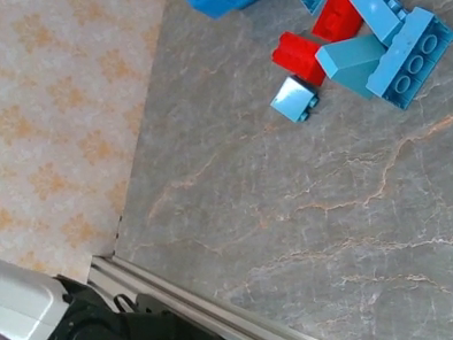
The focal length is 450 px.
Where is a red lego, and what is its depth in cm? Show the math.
Position in the image: (339, 21)
Edge pixels: (324, 4), (361, 23)
Size in the image = √((361 - 324)² + (23 - 4)²) = 42 px
Physical size ≈ 3.8 cm
Depth = focal length × physical size / size in the image = 450 × 3.8 / 42 = 40.7 cm
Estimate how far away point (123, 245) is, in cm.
69.1
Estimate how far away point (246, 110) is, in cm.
49.8
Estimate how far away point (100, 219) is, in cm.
77.6
